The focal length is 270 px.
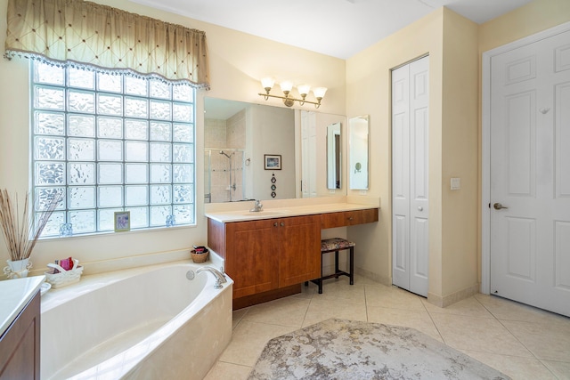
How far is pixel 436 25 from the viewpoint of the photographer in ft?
7.74

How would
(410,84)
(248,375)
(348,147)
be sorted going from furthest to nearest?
(348,147) → (410,84) → (248,375)

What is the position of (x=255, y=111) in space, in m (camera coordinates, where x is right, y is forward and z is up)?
(-0.31, 2.74, 0.80)

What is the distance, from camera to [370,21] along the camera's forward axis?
2533 millimetres

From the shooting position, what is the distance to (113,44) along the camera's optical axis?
81.4 inches

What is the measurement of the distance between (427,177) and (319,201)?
117 cm

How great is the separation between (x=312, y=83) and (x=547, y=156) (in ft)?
7.45

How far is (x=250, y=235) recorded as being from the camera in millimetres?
2160

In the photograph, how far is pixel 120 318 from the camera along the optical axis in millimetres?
1898

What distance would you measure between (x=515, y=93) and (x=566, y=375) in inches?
84.9

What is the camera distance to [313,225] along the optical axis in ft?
8.21

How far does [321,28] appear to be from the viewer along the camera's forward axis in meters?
2.62

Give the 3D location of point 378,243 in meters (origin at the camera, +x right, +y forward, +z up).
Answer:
(1.05, 3.01, -0.60)

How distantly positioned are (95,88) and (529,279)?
3990 millimetres

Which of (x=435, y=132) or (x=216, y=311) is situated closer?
(x=216, y=311)

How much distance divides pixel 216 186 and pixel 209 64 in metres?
1.15

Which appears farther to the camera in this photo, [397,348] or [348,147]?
[348,147]

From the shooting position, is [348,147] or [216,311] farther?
[348,147]

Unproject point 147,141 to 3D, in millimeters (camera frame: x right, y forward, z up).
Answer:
(-1199, 2324, 419)

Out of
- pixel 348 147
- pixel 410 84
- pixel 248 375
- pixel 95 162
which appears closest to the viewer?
pixel 248 375

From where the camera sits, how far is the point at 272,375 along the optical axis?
5.14 feet

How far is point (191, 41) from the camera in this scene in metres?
2.36

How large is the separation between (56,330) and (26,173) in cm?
111
